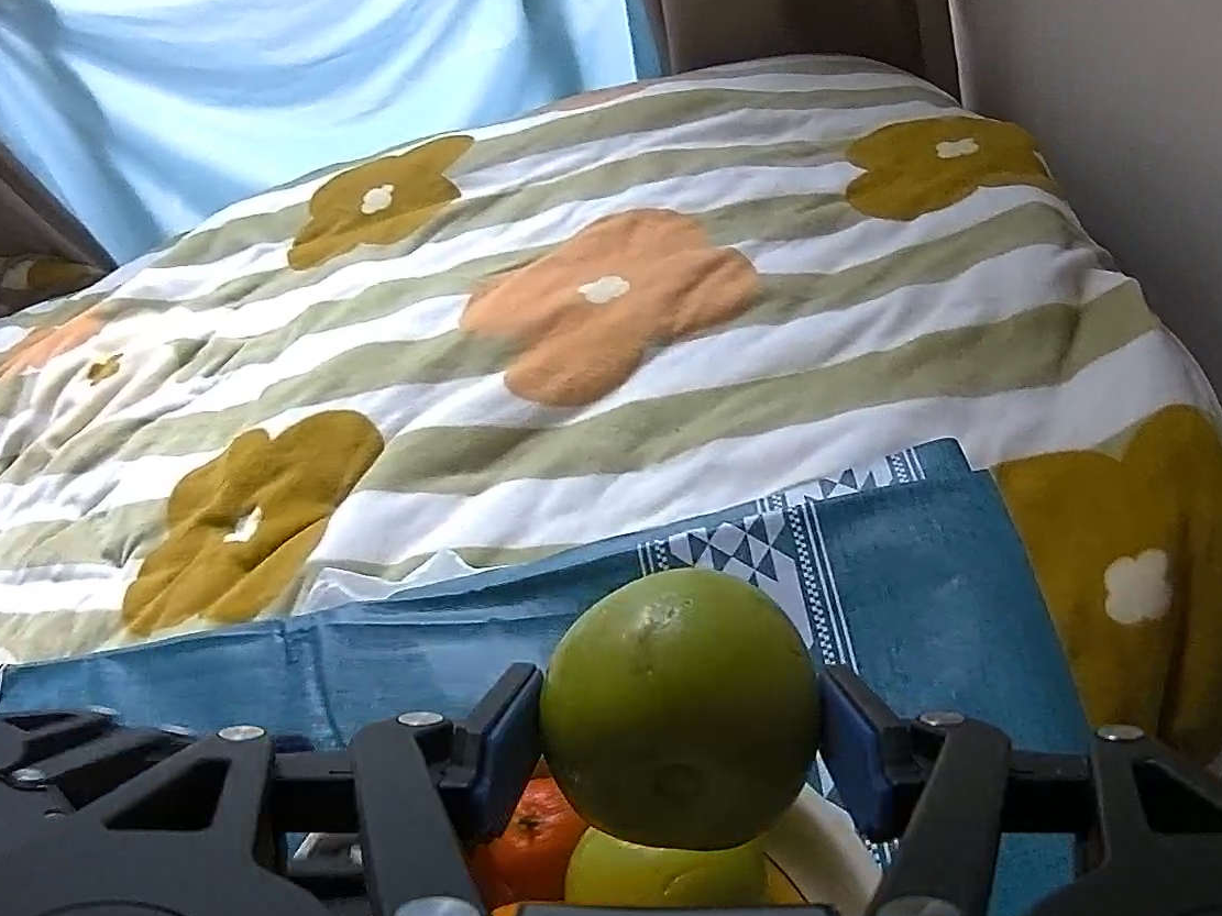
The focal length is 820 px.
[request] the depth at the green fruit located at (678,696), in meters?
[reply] The camera is separated from the green fruit located at (678,696) by 0.119 meters.
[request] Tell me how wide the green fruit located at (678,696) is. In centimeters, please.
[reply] To fit around the green fruit located at (678,696), the fingers should spread 4.5 centimeters.
